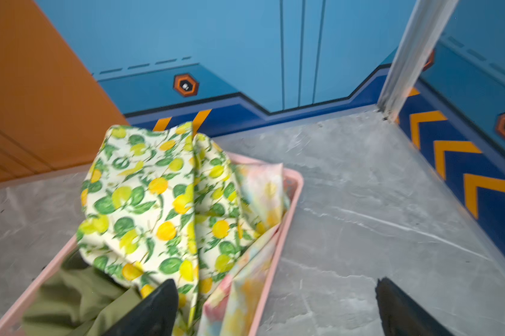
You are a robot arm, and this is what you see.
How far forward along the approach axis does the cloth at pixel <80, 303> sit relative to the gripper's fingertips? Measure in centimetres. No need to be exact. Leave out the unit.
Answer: 7
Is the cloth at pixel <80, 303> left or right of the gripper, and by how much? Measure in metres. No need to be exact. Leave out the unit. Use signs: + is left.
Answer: 0.20
